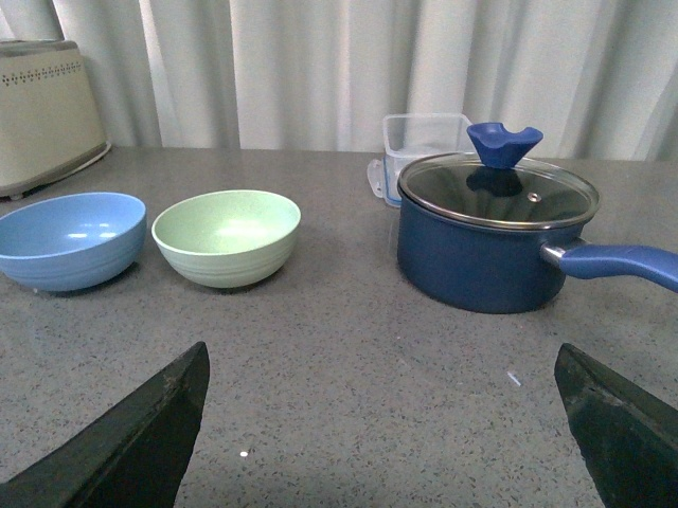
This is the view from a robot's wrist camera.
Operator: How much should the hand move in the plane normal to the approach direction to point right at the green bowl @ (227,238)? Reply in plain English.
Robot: Go 0.128 metres to the left and 0.136 metres down.
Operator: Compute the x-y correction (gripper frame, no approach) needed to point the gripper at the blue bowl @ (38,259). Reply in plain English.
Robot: To line the gripper up with the blue bowl @ (38,259) in its own frame, it should move 0.247 metres to the left and 0.097 metres down.
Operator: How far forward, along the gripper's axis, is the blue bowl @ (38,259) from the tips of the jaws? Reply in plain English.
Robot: Still 0.210 metres.
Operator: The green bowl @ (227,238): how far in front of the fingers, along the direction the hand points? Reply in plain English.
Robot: Still 0.322 metres.
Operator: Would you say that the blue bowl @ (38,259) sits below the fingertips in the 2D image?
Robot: No.
